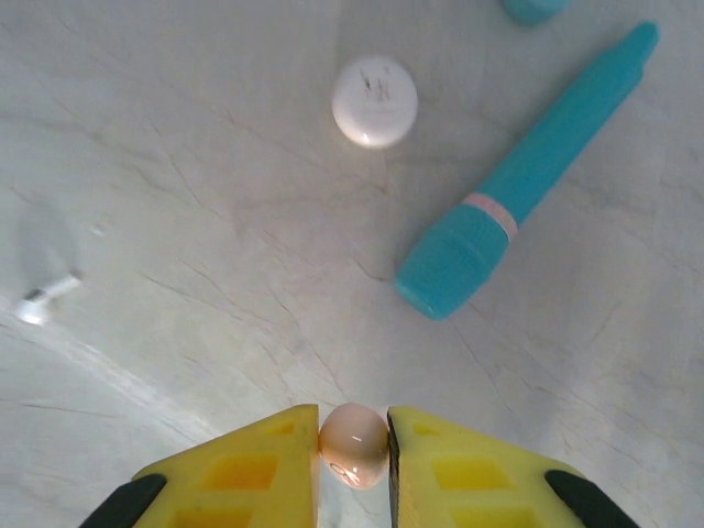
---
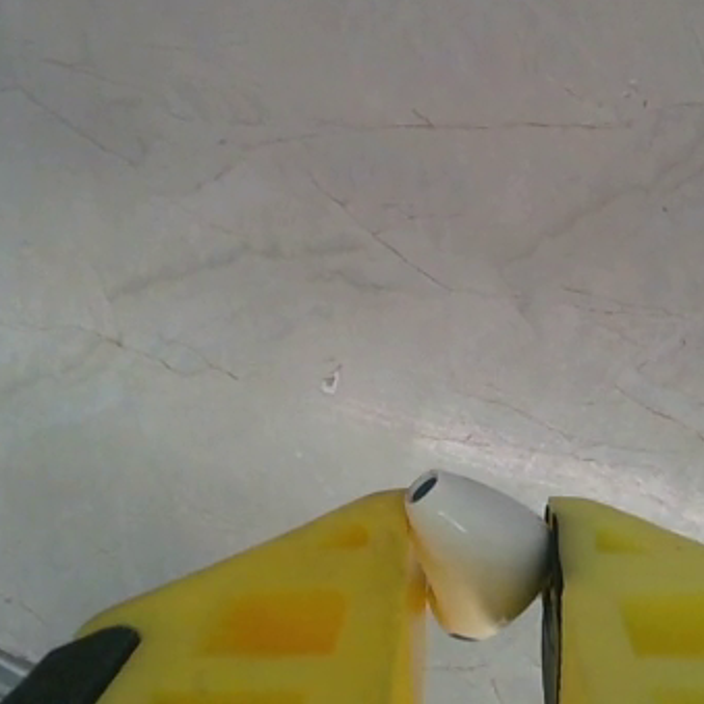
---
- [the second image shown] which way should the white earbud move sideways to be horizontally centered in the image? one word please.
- left
